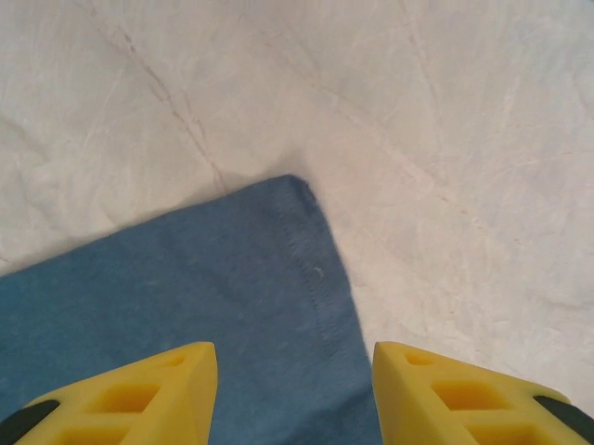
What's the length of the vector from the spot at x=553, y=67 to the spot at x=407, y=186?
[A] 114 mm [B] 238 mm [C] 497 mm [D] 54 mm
A
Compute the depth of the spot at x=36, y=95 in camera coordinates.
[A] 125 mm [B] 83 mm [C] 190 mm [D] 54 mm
A
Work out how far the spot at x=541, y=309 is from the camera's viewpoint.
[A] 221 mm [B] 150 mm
A
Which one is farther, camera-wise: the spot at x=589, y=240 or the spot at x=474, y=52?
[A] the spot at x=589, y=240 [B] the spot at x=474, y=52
A
